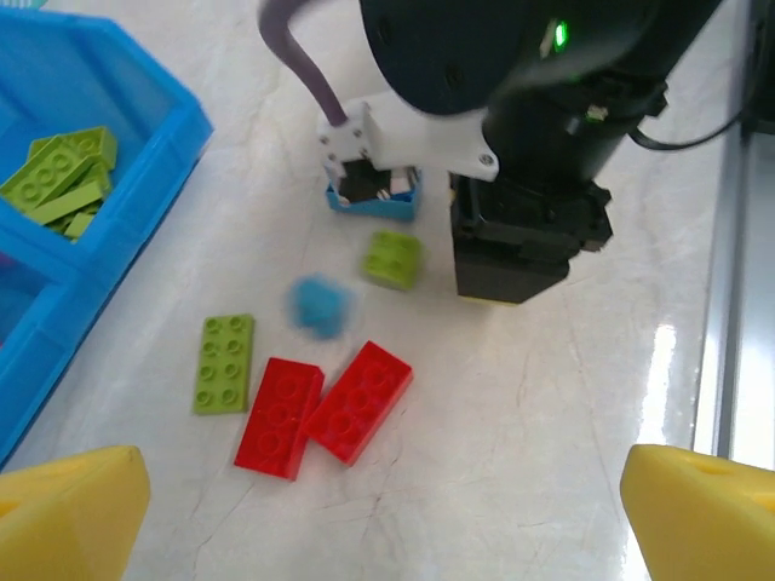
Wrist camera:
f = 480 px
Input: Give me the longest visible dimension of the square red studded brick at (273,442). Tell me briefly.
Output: My estimate is 0.063 m.
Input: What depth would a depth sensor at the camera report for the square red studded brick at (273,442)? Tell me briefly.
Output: It's about 0.262 m away.
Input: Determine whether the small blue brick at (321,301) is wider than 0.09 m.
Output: no
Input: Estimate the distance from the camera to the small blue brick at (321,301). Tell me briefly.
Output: 0.300 m.
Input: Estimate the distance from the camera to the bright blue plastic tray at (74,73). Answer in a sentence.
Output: The camera is 0.354 m from the bright blue plastic tray at (74,73).
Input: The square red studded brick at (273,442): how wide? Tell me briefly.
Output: Best guess: 0.030 m.
